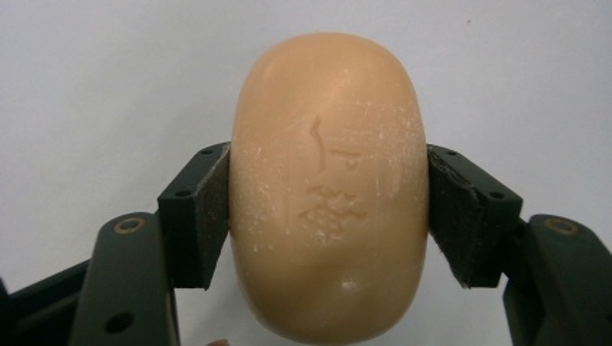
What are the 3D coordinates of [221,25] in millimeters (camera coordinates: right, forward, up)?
(-43, 158, 75)

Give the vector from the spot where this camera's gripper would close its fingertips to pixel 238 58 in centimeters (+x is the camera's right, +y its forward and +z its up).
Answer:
(-3.8, 4.8, 5.3)

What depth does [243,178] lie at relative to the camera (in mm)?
84

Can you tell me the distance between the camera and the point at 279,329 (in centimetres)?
8.3

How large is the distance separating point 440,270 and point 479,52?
11.2cm

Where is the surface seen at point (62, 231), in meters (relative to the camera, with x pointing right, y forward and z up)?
(-0.109, 0.139, -0.026)

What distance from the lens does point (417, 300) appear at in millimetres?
141

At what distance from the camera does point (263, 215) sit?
79 millimetres

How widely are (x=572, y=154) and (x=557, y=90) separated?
34 mm

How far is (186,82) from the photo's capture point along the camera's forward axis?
6.01 inches

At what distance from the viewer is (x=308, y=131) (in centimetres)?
7.9

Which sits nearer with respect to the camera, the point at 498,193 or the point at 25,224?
the point at 498,193

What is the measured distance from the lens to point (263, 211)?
7.9cm

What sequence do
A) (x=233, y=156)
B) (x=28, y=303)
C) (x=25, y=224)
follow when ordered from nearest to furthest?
(x=28, y=303), (x=233, y=156), (x=25, y=224)

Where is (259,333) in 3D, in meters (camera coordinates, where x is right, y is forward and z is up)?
(-0.020, 0.135, -0.070)

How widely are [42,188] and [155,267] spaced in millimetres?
124

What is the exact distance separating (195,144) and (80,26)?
0.281 ft

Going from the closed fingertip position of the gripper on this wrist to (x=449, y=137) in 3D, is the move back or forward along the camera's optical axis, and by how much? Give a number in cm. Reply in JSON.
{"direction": "forward", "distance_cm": 4.6}

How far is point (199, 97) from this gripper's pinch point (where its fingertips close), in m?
0.078

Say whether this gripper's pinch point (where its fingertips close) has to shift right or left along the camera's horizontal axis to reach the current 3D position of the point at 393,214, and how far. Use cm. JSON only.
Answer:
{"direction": "right", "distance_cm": 1.8}

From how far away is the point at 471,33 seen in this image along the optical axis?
0.163 metres

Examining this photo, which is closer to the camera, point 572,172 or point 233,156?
point 233,156

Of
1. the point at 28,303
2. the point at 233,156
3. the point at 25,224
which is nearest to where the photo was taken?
the point at 28,303

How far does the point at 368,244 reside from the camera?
7.8cm

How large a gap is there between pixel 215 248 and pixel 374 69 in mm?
65

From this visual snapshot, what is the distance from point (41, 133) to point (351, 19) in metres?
0.161
